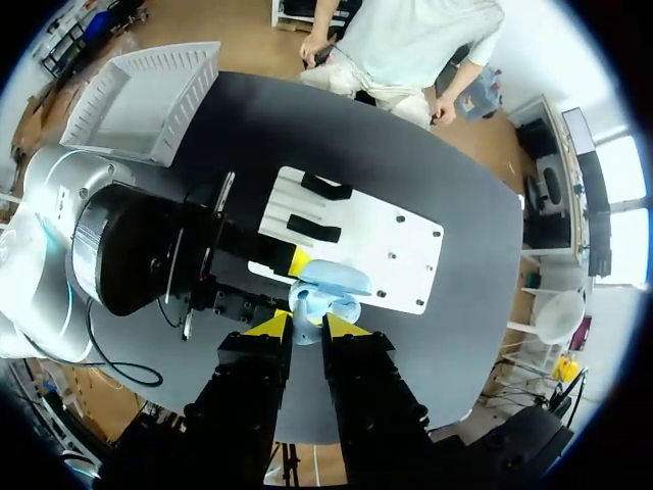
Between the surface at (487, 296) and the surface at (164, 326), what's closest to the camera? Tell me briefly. The surface at (164, 326) is in front.
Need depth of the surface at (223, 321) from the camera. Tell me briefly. That's 28.1cm.
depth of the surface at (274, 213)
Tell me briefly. Roughly 29.6cm from the viewpoint.
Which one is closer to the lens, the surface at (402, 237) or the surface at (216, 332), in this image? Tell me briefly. The surface at (216, 332), it seems.
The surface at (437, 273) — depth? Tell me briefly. Its depth is about 34.2cm.
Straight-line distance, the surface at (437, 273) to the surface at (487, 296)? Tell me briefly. 19.2cm
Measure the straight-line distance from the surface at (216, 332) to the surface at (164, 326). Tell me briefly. My estimate is 9.4cm.
